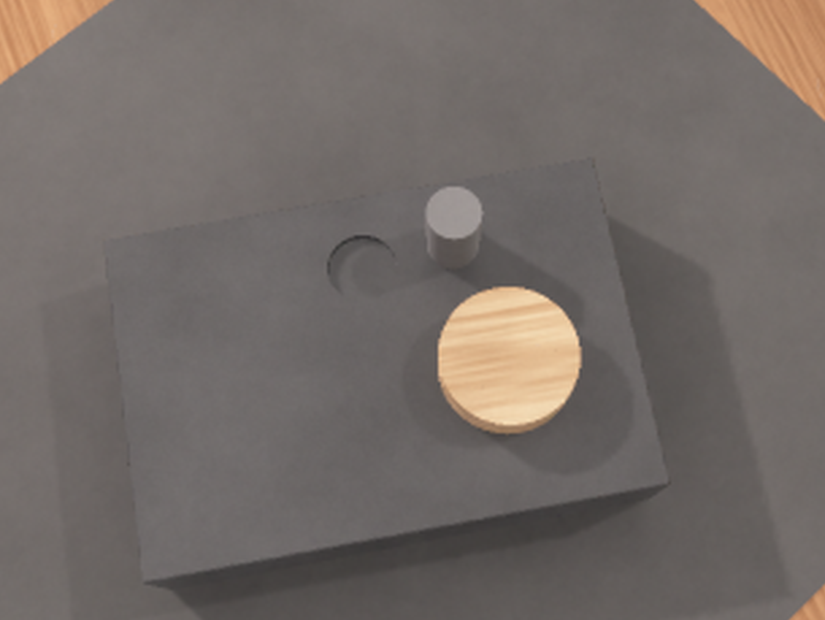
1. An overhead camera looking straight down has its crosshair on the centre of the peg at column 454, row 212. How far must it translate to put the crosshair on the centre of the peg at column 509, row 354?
~5 cm
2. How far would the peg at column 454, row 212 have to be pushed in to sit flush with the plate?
~3 cm
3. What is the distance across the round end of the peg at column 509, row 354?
~4 cm
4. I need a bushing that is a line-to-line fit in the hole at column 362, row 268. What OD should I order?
~2 cm
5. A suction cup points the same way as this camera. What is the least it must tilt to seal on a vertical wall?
~73°
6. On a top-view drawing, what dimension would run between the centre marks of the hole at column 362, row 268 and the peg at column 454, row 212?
~3 cm
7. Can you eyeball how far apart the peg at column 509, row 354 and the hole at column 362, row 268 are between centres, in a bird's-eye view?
~6 cm
